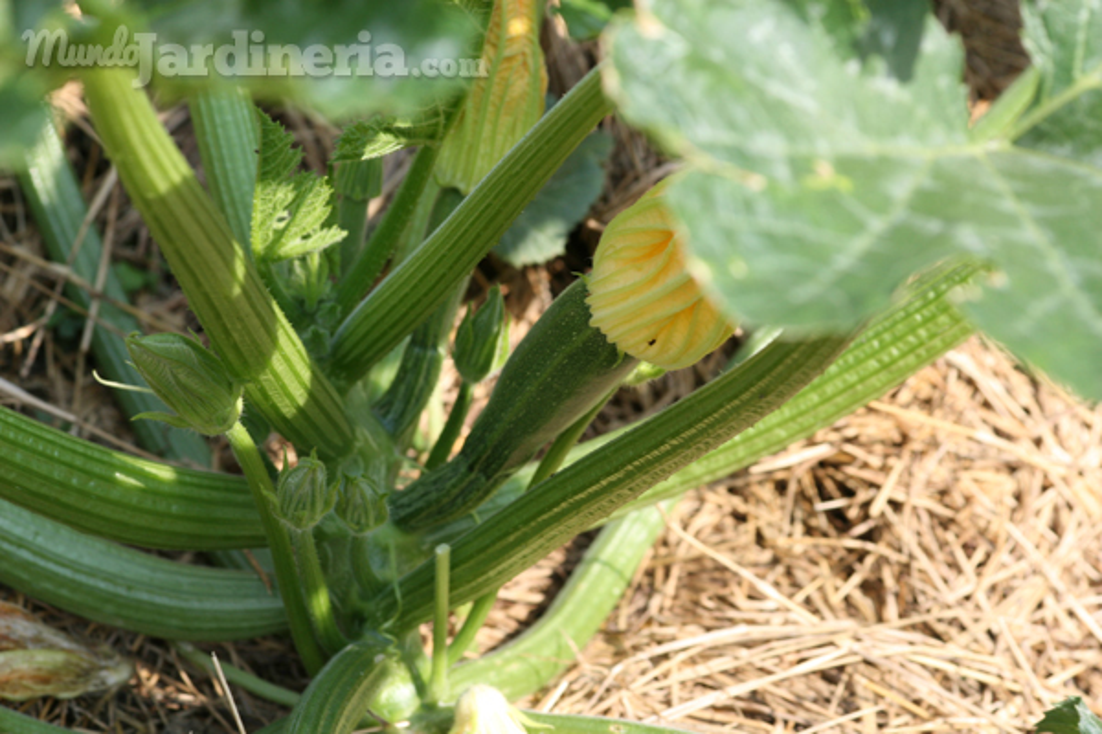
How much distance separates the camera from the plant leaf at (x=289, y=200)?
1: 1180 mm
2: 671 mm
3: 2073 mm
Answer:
2
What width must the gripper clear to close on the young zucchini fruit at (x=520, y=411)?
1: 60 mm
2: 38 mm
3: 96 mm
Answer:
2
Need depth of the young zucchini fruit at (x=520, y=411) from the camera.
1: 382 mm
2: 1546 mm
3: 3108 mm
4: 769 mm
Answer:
4
